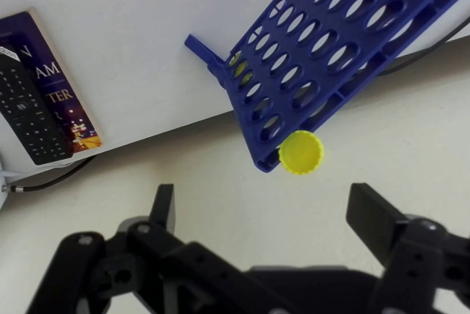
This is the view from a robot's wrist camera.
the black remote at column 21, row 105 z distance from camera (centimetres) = 39.7
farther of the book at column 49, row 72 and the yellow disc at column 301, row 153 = book
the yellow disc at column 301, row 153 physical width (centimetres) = 3.1
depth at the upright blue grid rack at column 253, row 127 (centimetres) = 27.0
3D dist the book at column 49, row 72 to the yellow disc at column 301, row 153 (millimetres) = 329
